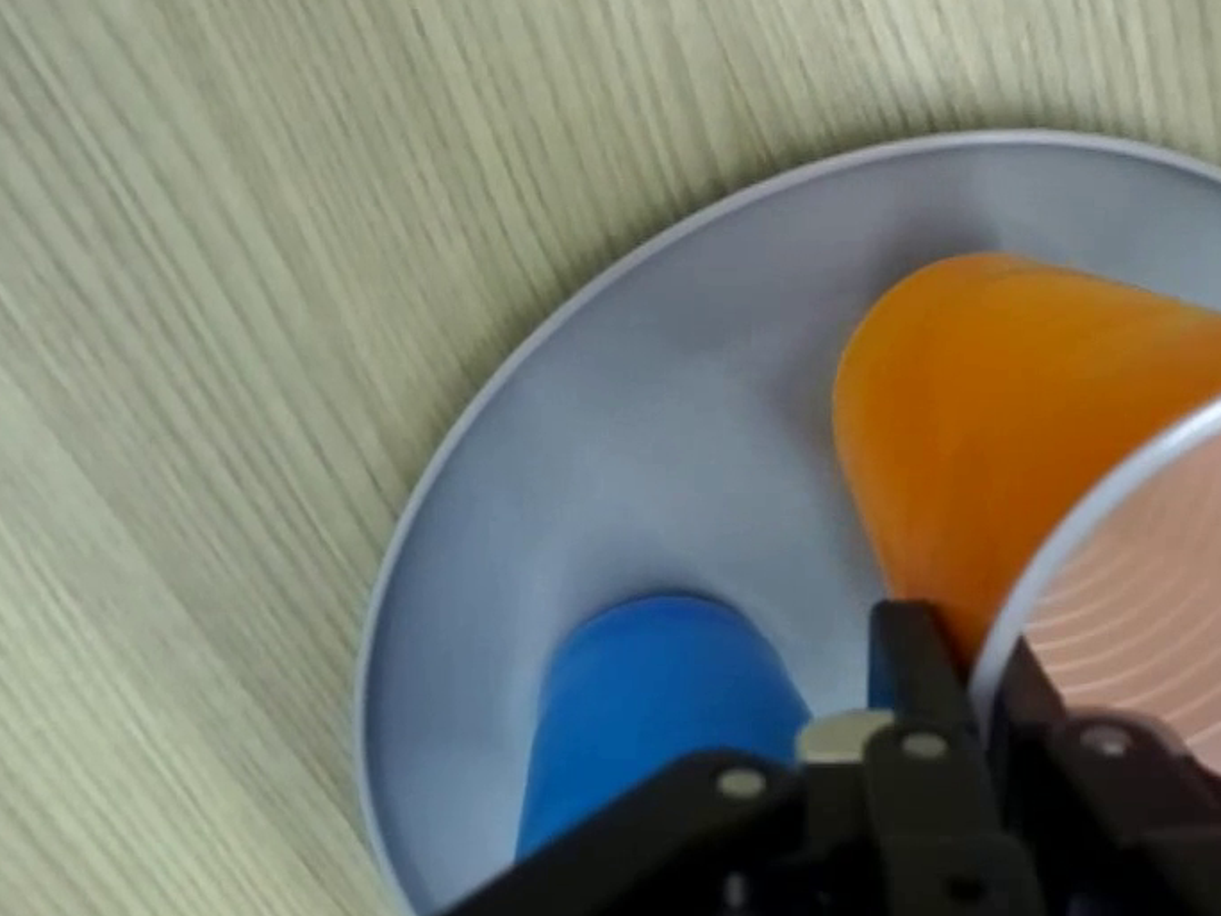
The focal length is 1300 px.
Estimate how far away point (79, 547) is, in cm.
26.4
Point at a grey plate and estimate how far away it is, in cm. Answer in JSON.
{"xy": [634, 463], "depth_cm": 27.7}
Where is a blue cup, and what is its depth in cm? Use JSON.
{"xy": [666, 677], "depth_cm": 25.6}
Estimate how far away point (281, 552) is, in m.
0.274
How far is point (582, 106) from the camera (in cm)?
24.4
